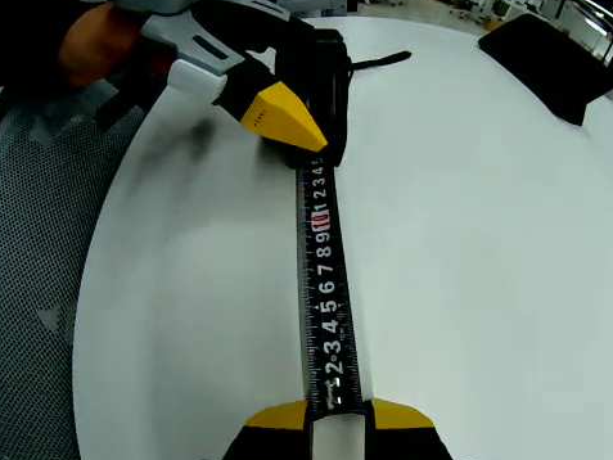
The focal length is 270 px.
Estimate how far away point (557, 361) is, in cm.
13.1
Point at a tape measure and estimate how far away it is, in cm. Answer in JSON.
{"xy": [329, 345], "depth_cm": 11.7}
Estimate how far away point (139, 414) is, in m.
0.117
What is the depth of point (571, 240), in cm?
16.4
